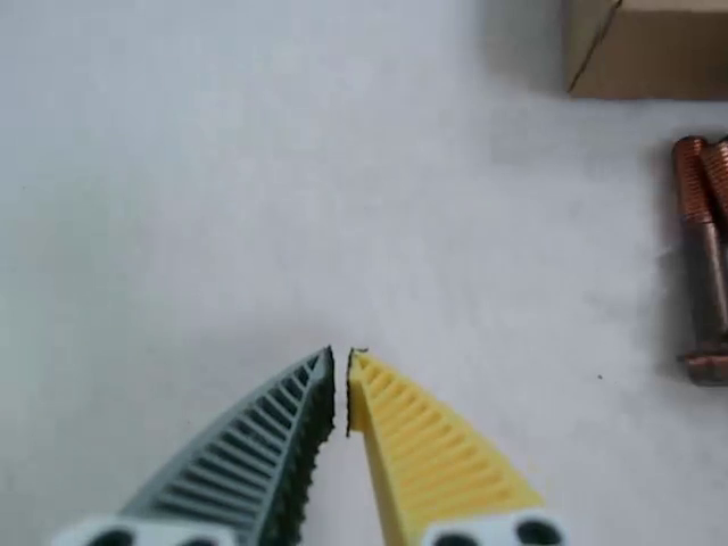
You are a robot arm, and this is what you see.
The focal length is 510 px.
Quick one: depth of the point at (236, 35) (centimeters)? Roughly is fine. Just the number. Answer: 23
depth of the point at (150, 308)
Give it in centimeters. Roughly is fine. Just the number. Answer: 20
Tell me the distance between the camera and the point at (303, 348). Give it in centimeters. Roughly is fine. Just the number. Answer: 18
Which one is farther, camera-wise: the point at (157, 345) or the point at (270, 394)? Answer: point at (157, 345)
